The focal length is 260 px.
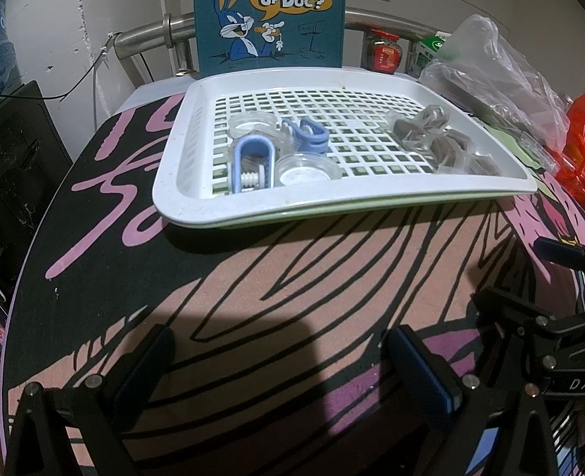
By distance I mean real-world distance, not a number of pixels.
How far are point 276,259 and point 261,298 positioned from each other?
0.081 ft

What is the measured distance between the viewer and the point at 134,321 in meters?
0.111

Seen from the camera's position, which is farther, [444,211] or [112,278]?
[444,211]

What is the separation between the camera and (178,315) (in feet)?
0.382

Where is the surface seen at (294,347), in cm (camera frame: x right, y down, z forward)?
(0.1, 4.9, 11.0)

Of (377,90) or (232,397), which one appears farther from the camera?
(377,90)

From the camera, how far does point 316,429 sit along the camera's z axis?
85 mm

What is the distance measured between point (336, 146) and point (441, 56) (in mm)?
440

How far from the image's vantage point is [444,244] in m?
0.152

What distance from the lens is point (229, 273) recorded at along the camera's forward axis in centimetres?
13.4

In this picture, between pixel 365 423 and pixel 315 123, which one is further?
pixel 315 123

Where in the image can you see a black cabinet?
(3, 157)

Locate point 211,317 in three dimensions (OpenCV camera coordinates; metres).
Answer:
(-0.039, 0.038, 0.117)

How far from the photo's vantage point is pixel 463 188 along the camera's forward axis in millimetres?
131

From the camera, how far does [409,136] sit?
0.642ft

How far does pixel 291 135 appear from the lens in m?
0.170

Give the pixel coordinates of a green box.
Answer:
(431, 50)

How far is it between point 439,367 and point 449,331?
0.188 ft

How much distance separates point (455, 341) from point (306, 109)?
24.4 centimetres
